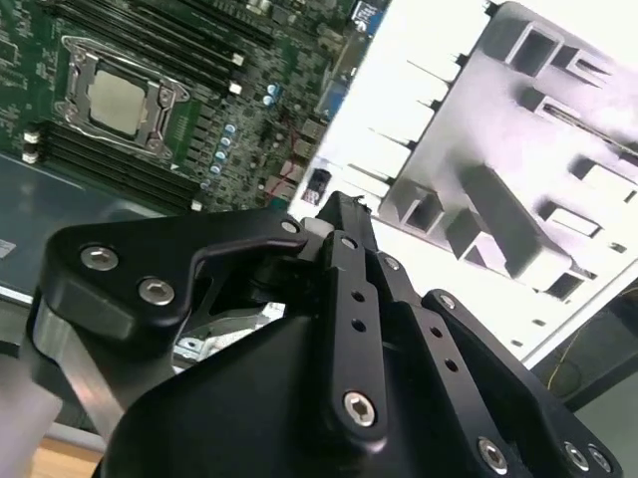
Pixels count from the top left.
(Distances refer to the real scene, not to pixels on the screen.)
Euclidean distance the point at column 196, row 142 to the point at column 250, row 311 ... 10 inches.
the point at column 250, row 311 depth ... 4 inches.
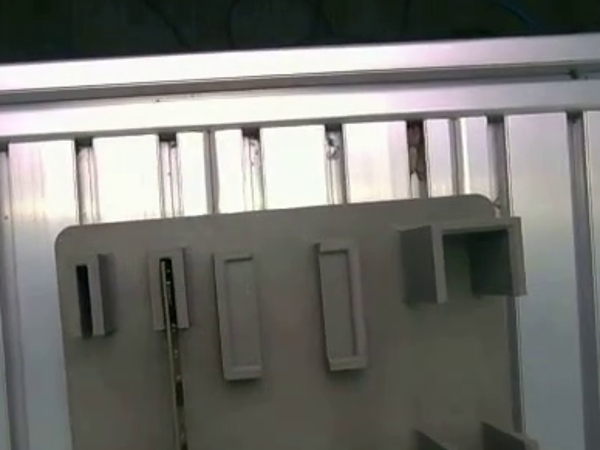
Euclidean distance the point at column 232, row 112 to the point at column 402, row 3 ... 39 inches.
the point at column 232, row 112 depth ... 12 inches.
